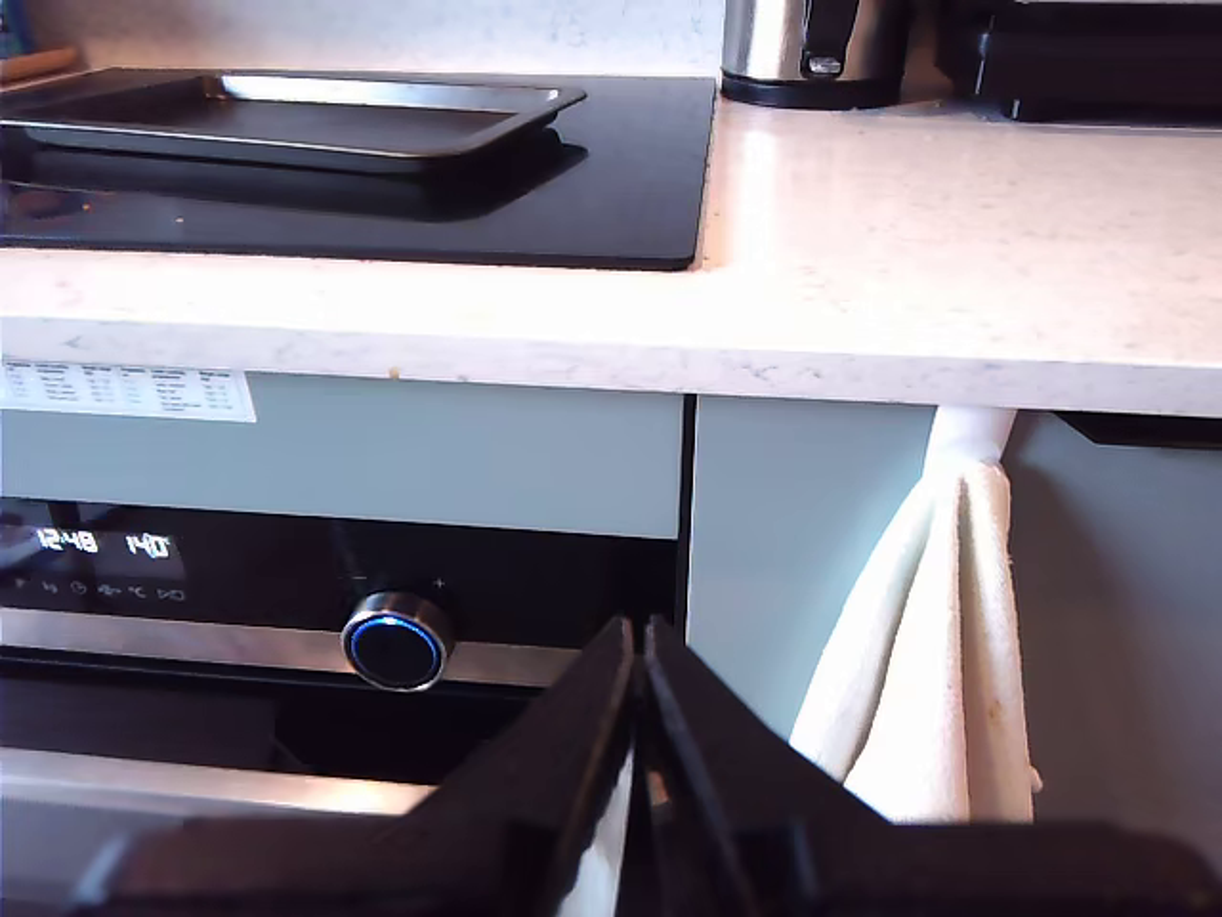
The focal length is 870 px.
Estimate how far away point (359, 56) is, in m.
0.916
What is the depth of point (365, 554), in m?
0.401
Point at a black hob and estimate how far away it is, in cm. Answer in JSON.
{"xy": [604, 190], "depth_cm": 45.1}
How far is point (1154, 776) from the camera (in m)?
0.399
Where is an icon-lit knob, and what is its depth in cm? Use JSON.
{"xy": [396, 635], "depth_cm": 40.5}
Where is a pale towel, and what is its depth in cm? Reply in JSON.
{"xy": [913, 717], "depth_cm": 33.2}
